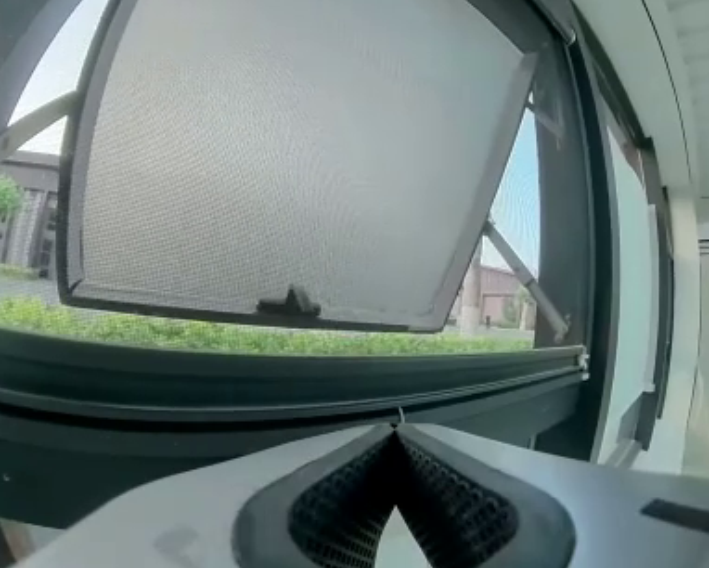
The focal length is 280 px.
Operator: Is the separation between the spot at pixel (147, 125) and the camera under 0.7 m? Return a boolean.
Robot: true
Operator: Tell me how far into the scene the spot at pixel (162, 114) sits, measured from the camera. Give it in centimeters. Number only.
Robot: 34.8
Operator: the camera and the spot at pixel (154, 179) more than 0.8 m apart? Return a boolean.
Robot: false
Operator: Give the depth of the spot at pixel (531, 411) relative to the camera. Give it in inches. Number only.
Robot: 11.9
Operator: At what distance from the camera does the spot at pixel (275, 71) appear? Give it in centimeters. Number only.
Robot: 38.6
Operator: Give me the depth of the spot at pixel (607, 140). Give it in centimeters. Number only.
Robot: 40.4
